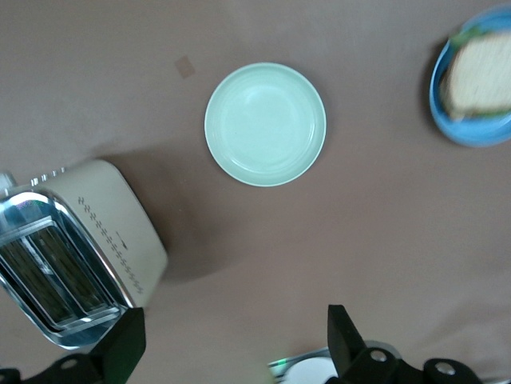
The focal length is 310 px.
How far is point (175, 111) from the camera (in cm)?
52.3
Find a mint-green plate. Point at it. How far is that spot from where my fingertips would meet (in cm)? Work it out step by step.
Where the fingertips would meet: at (238, 312), depth ~ 16.4 cm
Mint-green plate: at (265, 124), depth ~ 52.1 cm
Forward = object depth - fingertip depth = 52.1 - 16.4 = 35.7 cm
Right of the fingertips ~ 2.3 cm
Down from the fingertips ~ -18.1 cm
Straight-line distance = sqrt(forward**2 + right**2 + down**2) = sqrt(35.7**2 + 2.3**2 + (-18.1)**2) = 40.1 cm
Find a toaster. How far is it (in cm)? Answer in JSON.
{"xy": [84, 255], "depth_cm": 41.0}
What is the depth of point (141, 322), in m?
0.145
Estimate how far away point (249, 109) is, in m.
0.513
